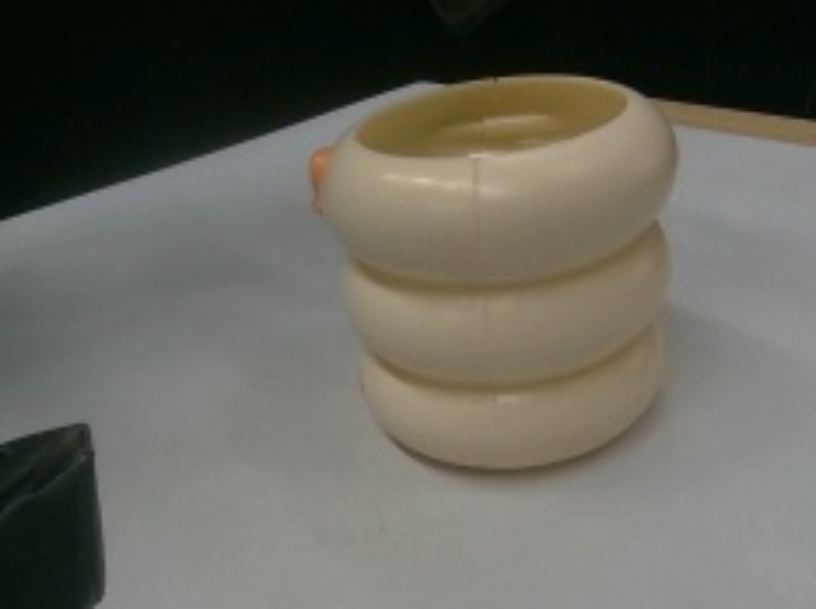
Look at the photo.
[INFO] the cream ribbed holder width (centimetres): 9.3
